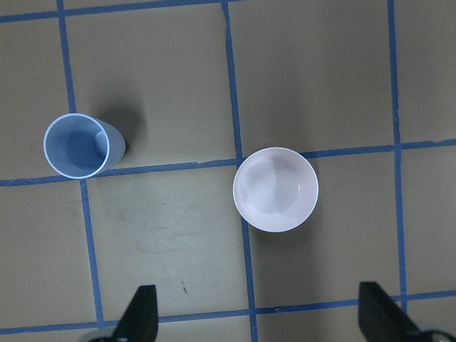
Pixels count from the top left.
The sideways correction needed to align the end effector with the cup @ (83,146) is 227 millimeters left.
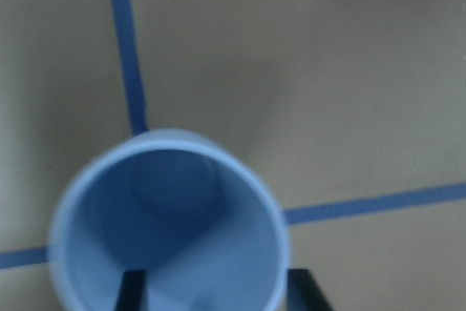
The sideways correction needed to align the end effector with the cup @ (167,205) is 19 millimeters left.
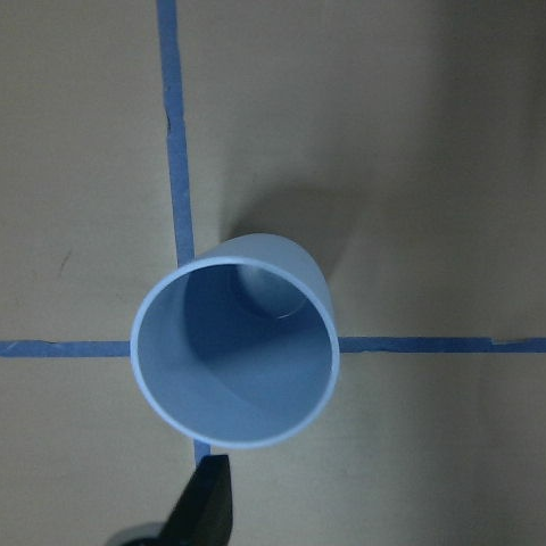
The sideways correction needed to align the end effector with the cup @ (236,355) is 70 millimeters left.
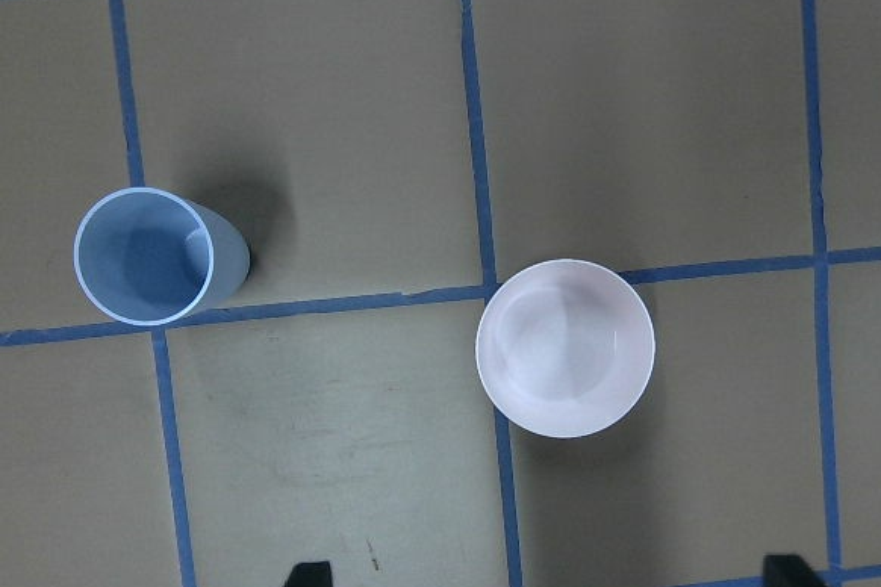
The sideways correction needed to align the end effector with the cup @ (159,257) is 240 millimeters left.
